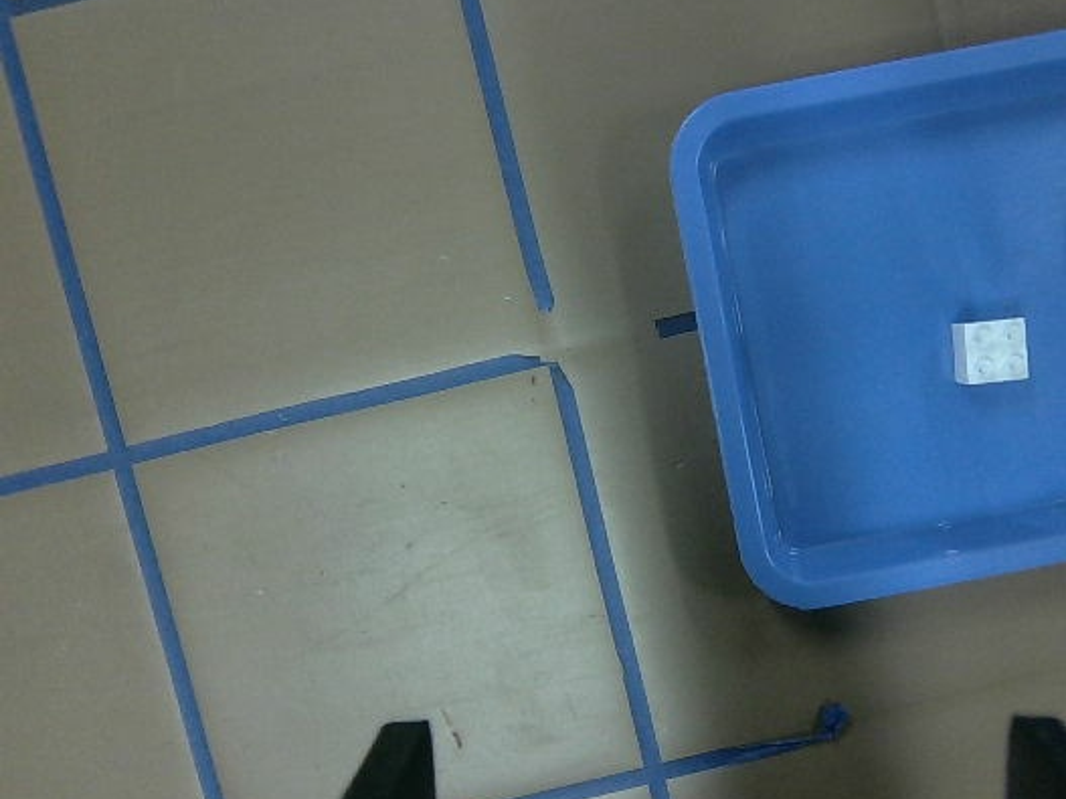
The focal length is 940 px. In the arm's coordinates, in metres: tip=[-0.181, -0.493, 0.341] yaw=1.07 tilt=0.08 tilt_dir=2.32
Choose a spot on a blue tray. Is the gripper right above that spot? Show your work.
Blue tray: at (870, 207)
Going straight down, the gripper lands at: (664, 477)
Gap right in the image ≈ 0.111 m
Gap up in the image ≈ 0.143 m
Image right, in the arm's axes = (cos(yaw), sin(yaw)) = (cos(1.07), sin(1.07)) = (0.480, 0.877)
Image up, in the arm's axes = (-sin(yaw), cos(yaw)) = (-0.877, 0.480)
Move = gap right * image right + gap up * image up = 0.111 * (0.480, 0.877) + 0.143 * (-0.877, 0.480) = (-0.072, 0.166) m
Goal = tip + move = (-0.181, -0.493) + (-0.072, 0.166) = (-0.253, -0.327) m
Distance to move = sqrt((-0.072)^2 + 0.166^2) = 0.181 m
Lined up (within 0.02 m)? 0.181 >= 0.02, so no
